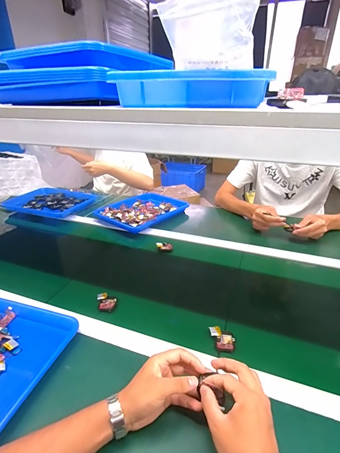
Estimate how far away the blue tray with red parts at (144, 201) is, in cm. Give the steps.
Endpoints: (93, 213), (188, 205)
True size: about 39.4 cm
Size in the image = sqrt((188 - 93)^2 + (213 - 205)^2) = 95 px
Focal length: about 260 px
Distance = focal length * true size / size in the image = 260 * 39.4 / 95 = 107.8 cm
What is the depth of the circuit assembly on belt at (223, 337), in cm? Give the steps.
Endpoints: (211, 336), (234, 337)
True size: about 4.5 cm
Size in the image = sqrt((234 - 211)^2 + (337 - 336)^2) = 23 px
Distance = focal length * true size / size in the image = 260 * 4.5 / 23 = 50.9 cm
